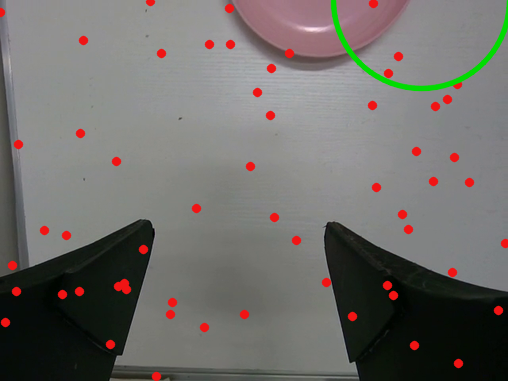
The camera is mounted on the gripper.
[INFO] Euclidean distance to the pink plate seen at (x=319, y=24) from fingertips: 0.277m.
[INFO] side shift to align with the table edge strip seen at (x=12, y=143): Left 0.273m.
